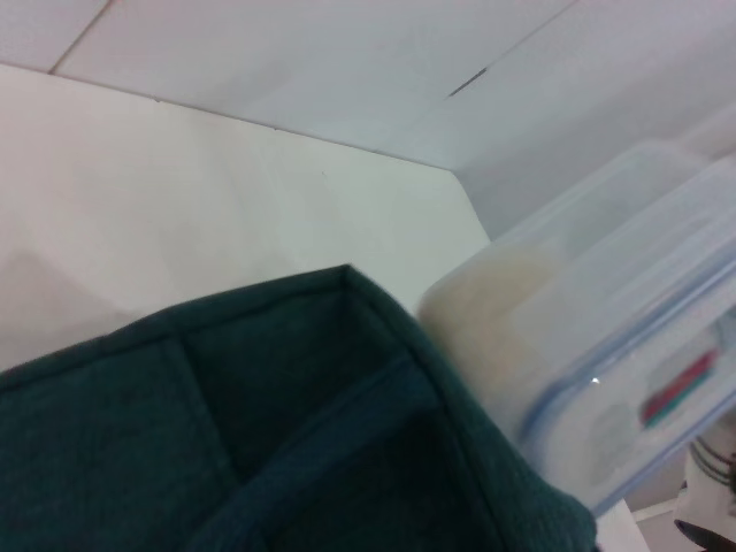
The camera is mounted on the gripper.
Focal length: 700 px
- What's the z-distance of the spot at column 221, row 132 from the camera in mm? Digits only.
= 553
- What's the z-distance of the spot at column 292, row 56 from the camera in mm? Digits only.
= 523
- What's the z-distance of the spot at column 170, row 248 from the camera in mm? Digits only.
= 454
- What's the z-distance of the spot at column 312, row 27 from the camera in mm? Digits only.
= 498
